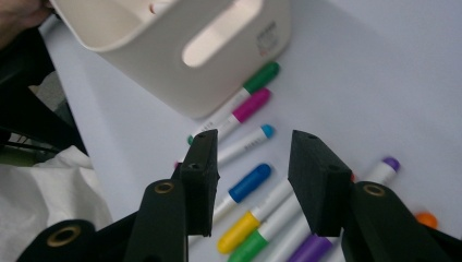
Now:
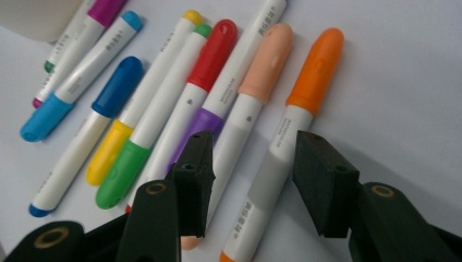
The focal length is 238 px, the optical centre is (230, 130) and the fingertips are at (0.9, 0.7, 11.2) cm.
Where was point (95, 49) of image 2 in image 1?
[235, 145]
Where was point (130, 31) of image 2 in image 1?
[264, 138]
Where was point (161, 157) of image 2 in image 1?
[281, 256]
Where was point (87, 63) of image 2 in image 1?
[226, 153]
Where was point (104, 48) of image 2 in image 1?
[243, 147]
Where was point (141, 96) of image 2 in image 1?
[270, 200]
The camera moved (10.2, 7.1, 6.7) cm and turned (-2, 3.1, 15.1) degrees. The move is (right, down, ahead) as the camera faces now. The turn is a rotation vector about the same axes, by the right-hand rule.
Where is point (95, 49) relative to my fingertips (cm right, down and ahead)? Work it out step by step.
Same point in image 1: (235, 145)
Lens distortion: small
Without the rotation = (235, 145) rotated by (2, -3.1, -15.1) degrees = (225, 137)
Parallax in x = 225 − 95 = 130 px
Pixels from centre = 225 − 230 = -5 px
Depth = (focal length × move right − pixels from centre × move ahead) ÷ parallax = (238 × 10.2 − (-5) × 6.7) ÷ 130 = (2427.6 − (-33.5)) ÷ 130 = 2461.1 ÷ 130 = 18.9 cm
Right of the camera ≈ -10.9 cm
Down from the camera ≈ -6.5 cm
Offset = (right, down, depth) − fingertips = (-10.9, -6.5, 18.9) − (0.9, 0.7, 11.2) = (-11.8, -7.2, 7.7) cm
Would the fingertips close on that exact spot? no
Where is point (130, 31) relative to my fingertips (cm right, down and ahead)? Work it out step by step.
Same point in image 1: (264, 138)
Lens distortion: small
Without the rotation = (264, 138) rotated by (2, -3.1, -15.1) degrees = (251, 122)
Parallax in x = 251 − 130 = 121 px
Pixels from centre = 251 − 230 = 21 px
Depth = (focal length × move right − pixels from centre × move ahead) ÷ parallax = (238 × 10.2 − 21 × 6.7) ÷ 121 = (2427.6 − 140.7) ÷ 121 = 2286.9 ÷ 121 = 18.9 cm
Right of the camera ≈ -8.1 cm
Down from the camera ≈ -8.0 cm
Offset = (right, down, depth) − fingertips = (-8.1, -8.0, 18.9) − (0.9, 0.7, 11.2) = (-9.0, -8.7, 7.7) cm
Would the fingertips close on that exact spot? no
